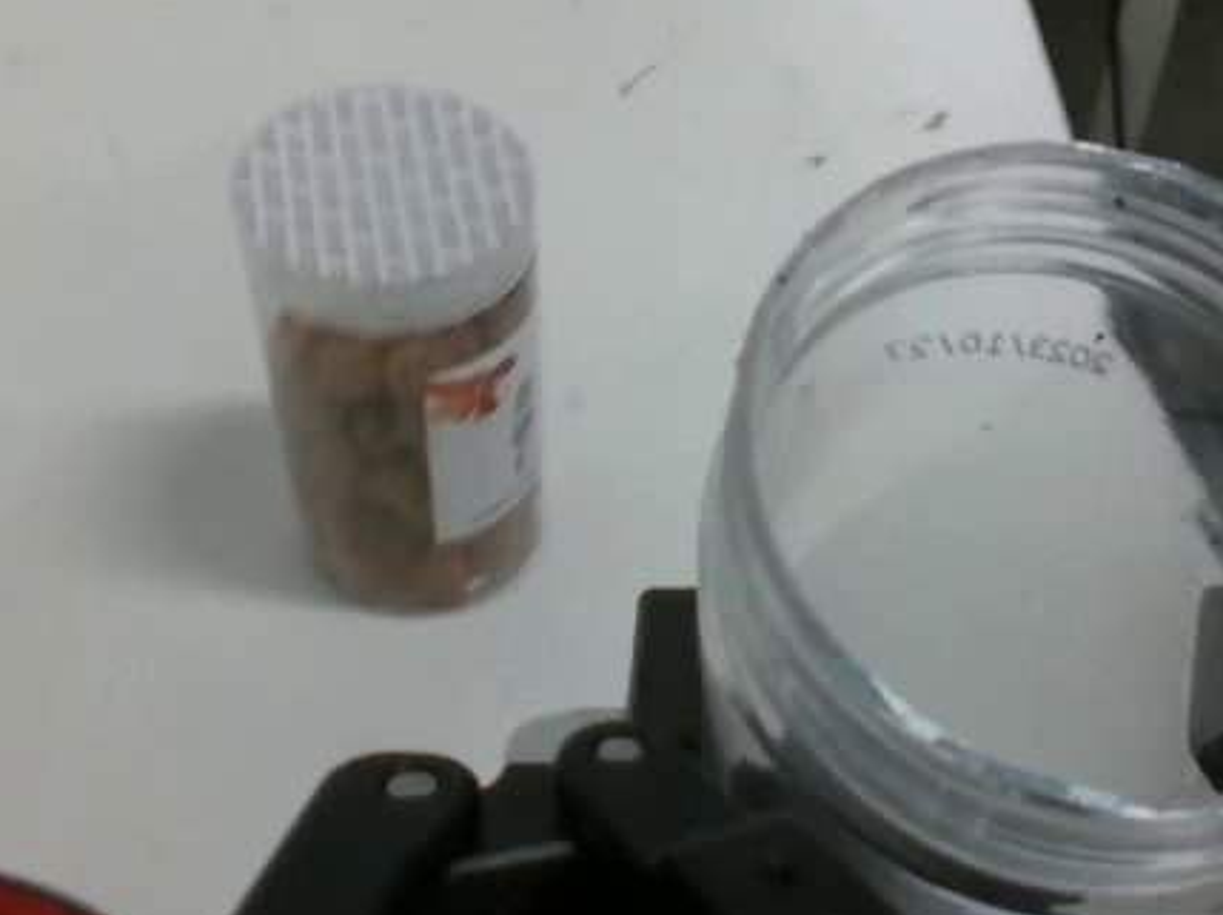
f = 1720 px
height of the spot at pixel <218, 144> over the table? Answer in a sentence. It's 0 mm up.
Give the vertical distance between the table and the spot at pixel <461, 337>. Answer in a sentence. It's 97 mm up.
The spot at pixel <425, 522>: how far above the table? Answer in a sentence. Its height is 38 mm.
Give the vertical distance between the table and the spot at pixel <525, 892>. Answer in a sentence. It's 233 mm up.
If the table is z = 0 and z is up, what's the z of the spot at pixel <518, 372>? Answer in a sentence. Its height is 76 mm.
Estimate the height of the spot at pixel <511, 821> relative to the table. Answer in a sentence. It's 231 mm up.
